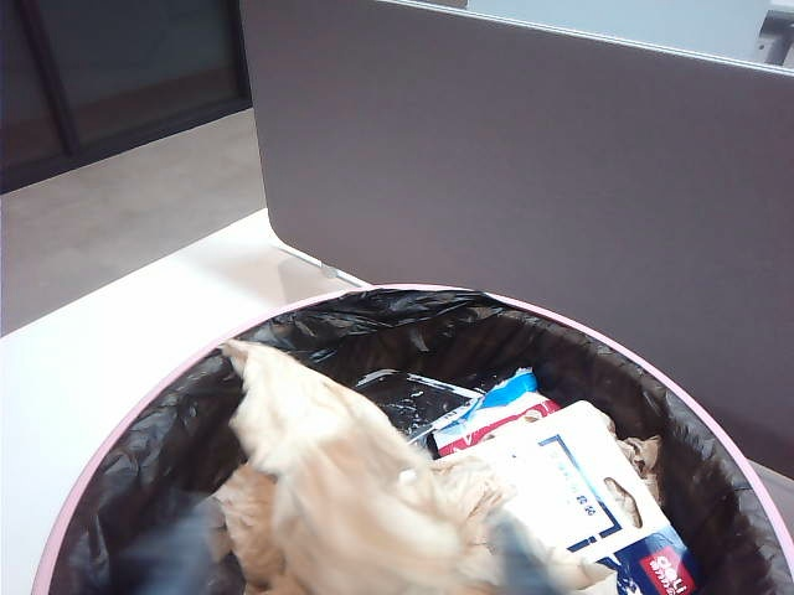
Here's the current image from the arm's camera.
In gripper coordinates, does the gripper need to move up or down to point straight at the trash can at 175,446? down
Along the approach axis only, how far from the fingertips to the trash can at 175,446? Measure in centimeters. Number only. 10
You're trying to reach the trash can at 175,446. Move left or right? left
